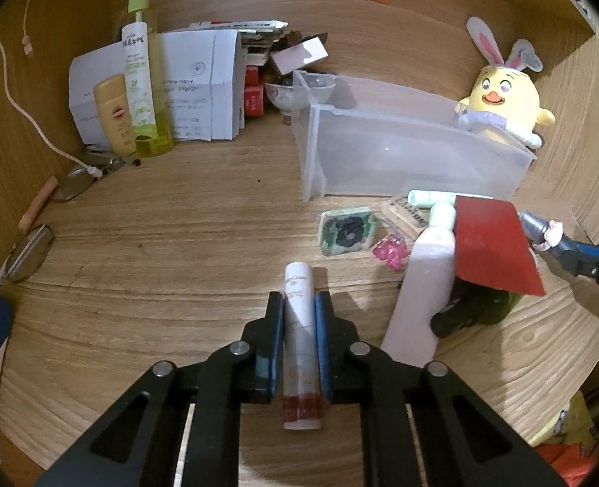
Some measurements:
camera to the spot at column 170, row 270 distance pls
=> 0.146 m
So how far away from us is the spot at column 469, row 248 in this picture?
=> 0.119 m
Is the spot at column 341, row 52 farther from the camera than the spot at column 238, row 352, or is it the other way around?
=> The spot at column 341, row 52
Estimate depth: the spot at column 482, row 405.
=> 0.047 m
